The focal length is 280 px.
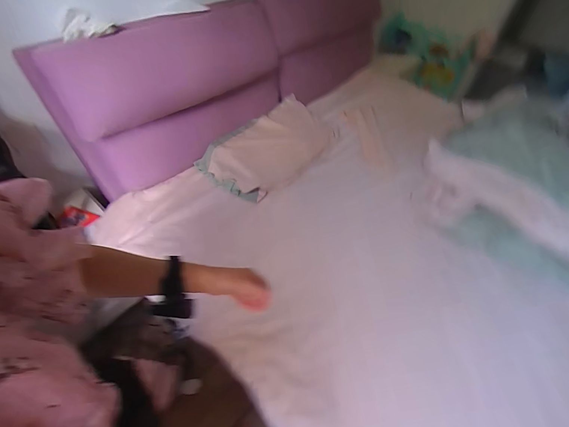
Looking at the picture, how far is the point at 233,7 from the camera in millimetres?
982

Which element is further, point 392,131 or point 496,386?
point 392,131

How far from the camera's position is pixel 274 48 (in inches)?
40.69

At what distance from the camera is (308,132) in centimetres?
136.5

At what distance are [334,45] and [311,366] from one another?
4.845 ft

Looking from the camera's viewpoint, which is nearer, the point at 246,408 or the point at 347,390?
the point at 347,390

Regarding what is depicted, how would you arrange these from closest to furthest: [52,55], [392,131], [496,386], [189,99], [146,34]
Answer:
[496,386]
[52,55]
[146,34]
[189,99]
[392,131]

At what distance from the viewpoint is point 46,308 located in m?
0.289

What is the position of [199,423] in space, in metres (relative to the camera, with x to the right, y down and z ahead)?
(-0.325, 0.806, 1.087)

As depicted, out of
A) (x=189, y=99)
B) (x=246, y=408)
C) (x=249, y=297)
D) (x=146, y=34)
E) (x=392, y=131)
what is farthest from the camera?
(x=392, y=131)

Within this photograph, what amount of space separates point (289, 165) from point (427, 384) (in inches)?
34.07

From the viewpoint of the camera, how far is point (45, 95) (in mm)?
921

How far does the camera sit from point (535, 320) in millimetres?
907

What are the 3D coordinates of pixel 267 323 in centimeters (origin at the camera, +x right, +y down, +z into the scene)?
(-4.8, 30.9, 79.5)

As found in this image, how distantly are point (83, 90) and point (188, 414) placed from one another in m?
1.252

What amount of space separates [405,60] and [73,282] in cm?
193.4

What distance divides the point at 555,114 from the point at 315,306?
1.326 m

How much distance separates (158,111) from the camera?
1287 millimetres

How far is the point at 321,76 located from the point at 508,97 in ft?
3.101

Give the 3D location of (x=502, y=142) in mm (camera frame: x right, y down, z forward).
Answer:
(788, -258, 1024)

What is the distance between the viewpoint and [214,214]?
1.056 meters

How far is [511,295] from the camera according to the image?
3.101 ft
